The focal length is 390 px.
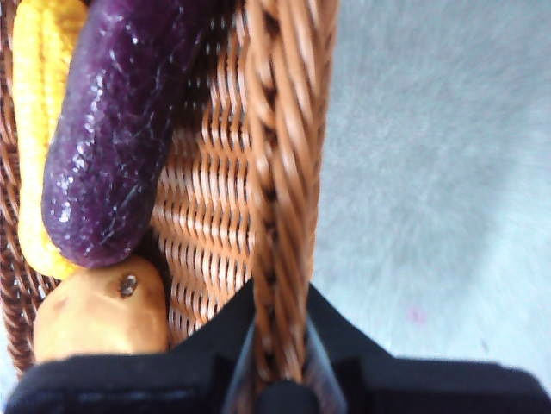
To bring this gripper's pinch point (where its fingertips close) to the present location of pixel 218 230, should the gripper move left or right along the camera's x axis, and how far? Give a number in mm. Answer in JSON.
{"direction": "left", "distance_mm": 26}

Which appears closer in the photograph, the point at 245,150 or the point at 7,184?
the point at 245,150

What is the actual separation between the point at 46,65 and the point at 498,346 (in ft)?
0.85

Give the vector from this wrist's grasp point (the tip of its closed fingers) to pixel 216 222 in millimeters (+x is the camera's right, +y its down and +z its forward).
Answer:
(-27, -19, 27)

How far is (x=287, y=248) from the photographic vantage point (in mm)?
96

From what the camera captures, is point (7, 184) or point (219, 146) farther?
point (7, 184)

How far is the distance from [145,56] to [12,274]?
152 mm

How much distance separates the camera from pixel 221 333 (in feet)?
0.29

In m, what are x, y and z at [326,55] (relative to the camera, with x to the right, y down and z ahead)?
(0.010, -0.034, 0.089)

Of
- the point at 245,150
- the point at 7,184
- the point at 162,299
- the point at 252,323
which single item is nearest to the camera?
the point at 252,323

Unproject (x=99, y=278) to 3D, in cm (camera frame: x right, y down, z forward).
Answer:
(-7.6, 3.0, 16.1)

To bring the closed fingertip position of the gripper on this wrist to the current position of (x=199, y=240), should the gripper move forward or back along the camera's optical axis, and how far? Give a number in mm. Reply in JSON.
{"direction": "forward", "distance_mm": 32}

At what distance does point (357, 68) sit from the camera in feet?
0.71

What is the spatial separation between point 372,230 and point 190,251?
0.363ft

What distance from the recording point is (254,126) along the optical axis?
9.4cm

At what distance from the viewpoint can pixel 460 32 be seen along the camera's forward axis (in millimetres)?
197

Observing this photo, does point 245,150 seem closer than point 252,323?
No

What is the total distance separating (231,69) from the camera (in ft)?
0.48

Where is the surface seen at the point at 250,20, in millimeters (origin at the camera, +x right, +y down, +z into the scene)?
(-7, -43, 90)

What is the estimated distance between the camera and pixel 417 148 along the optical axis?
0.21 metres

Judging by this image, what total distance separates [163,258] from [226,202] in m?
0.05

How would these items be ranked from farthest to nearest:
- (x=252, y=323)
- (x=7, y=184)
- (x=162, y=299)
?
(x=7, y=184)
(x=162, y=299)
(x=252, y=323)

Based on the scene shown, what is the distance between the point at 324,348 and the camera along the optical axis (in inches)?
3.25

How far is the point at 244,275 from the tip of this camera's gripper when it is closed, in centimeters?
2.8

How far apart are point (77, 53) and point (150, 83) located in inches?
1.00

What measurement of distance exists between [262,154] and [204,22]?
0.224 ft

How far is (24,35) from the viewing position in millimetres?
153
